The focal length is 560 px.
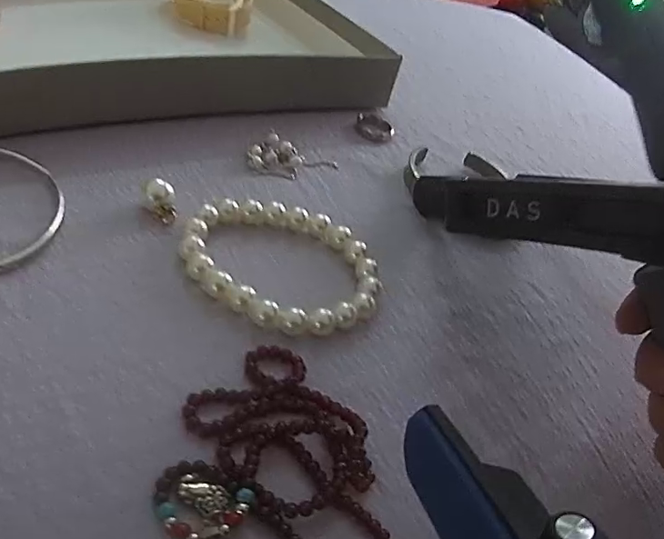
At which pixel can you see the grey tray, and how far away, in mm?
(85, 103), 222 mm

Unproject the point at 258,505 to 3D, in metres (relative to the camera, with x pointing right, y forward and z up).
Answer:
(-0.017, 0.136, -0.062)

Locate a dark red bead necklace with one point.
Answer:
(294, 466)

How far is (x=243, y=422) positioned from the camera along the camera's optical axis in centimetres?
15.4

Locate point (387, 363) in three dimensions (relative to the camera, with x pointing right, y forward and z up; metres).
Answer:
(0.020, 0.190, -0.032)

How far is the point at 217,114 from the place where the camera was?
0.269m

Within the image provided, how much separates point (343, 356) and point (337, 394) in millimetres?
16

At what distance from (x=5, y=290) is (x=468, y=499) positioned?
0.495 ft

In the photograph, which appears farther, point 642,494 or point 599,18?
point 642,494

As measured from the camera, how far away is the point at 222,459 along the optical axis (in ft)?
0.469

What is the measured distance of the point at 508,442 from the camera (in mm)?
181

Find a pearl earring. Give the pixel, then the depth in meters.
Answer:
[159,195], 0.202 meters

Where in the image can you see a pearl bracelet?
[280, 266]

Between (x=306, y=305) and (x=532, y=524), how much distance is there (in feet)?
0.414

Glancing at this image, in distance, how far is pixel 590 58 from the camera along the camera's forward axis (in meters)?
1.938

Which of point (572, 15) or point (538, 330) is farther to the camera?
point (572, 15)

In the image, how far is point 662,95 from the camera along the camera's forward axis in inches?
5.59

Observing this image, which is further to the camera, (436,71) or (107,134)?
(436,71)

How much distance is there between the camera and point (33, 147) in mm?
213

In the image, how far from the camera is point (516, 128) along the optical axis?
0.380m

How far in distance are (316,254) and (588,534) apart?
0.156 metres
